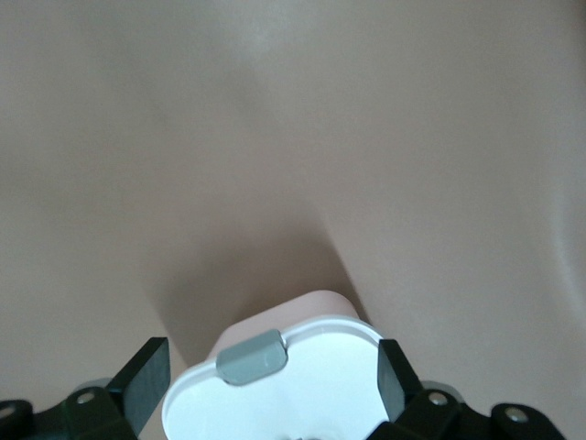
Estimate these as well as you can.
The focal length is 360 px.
Prompt: Which way to the lid at [316, 391] from the tool tip, left or right?
Response: Right

Prompt: Given the gripper's current pointing direction, how far ahead of the fingertips is the lid at [316, 391]? Give it in centimeters. Roughly is fine.
Response: About 15 centimeters

